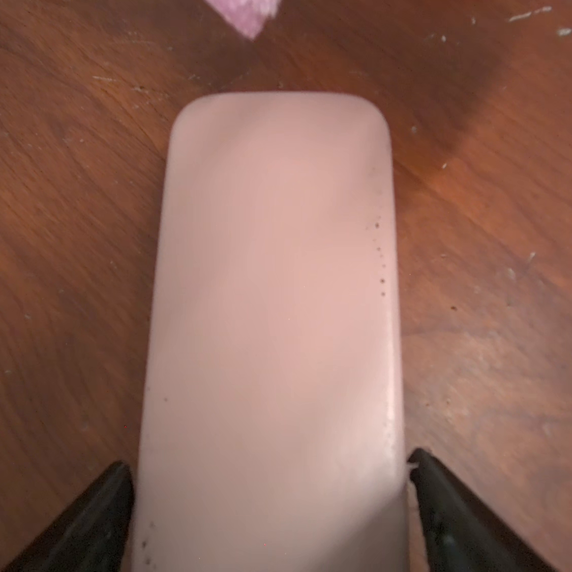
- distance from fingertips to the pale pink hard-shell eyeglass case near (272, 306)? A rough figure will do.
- Distance is 4 cm.
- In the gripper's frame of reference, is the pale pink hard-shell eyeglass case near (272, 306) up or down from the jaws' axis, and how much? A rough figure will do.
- It's 4 cm up.
